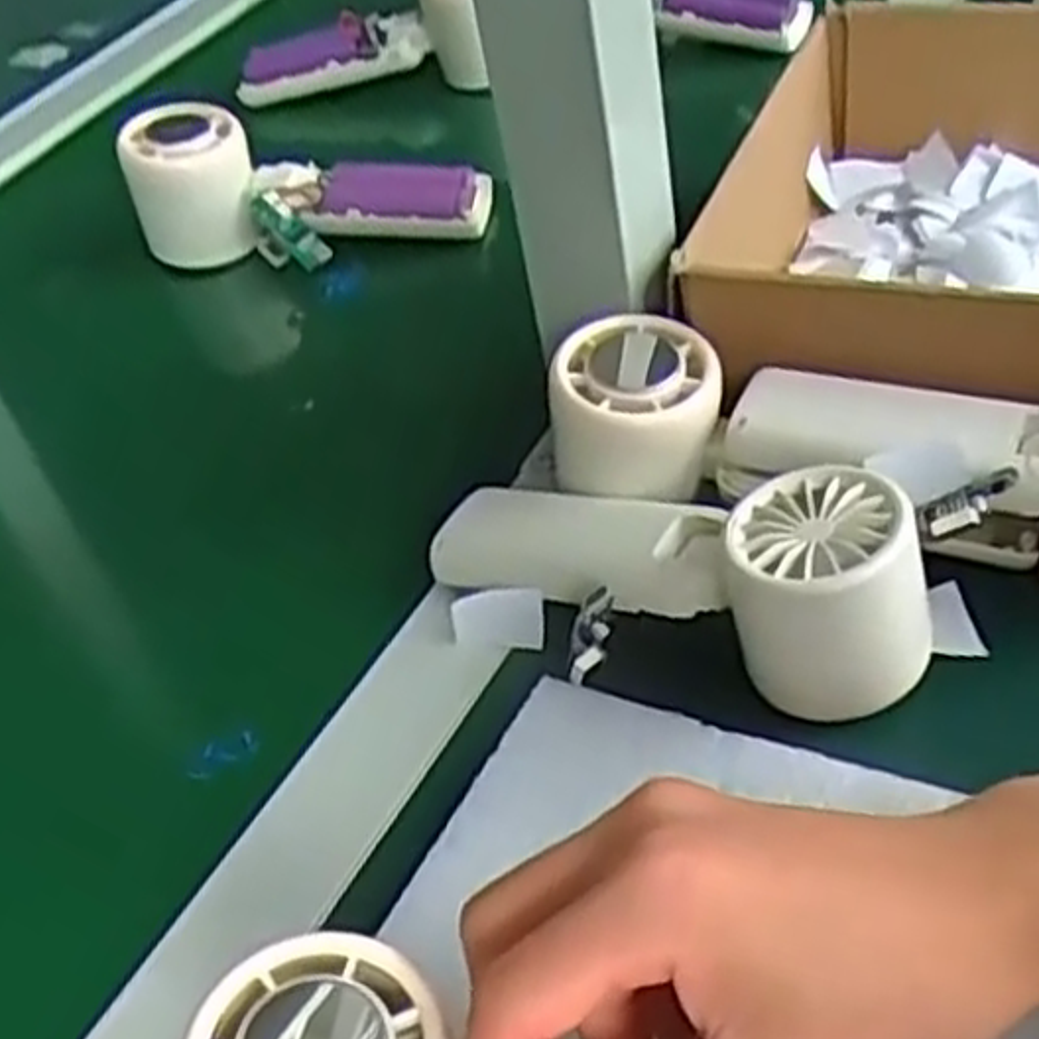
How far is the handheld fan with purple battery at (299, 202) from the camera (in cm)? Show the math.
Edge pixels: (125, 185), (493, 185)
Physical size ≈ 17.0 cm
Size in the image = 493 - 125 = 368 px
Focal length ≈ 1320 px
Depth = focal length × physical size / size in the image = 1320 × 17.0 / 368 = 61.0 cm
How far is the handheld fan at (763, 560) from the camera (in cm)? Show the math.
Edge pixels: (433, 579), (921, 548)
Physical size ≈ 15.1 cm
Size in the image = √((921 - 433)² + (579 - 548)²) = 489 px
Depth = focal length × physical size / size in the image = 1320 × 15.1 / 489 = 40.8 cm
